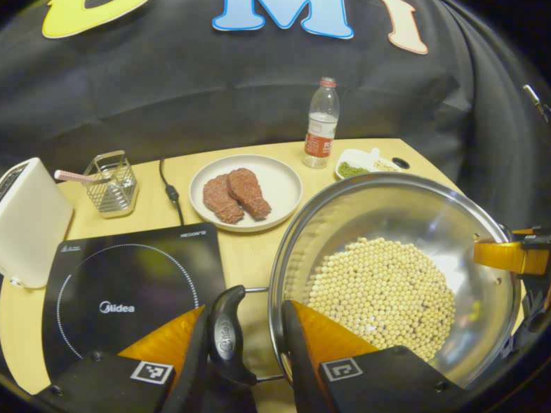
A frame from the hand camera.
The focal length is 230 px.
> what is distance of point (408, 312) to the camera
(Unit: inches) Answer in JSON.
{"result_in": 7.2}
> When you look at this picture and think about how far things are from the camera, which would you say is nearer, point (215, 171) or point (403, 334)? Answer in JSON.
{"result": "point (403, 334)"}
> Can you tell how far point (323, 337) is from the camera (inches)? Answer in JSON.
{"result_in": 3.8}
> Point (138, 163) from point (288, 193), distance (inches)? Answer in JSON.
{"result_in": 15.7}
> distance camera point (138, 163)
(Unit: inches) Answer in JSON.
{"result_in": 19.7}
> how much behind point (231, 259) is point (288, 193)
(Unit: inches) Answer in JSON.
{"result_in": 4.1}
